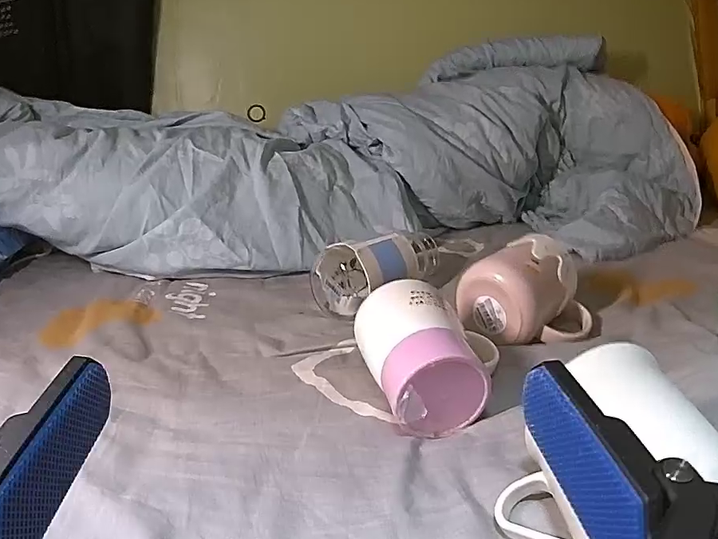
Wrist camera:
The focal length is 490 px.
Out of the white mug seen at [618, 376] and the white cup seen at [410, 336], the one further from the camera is the white cup.
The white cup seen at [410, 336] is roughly 6.3 cm across.
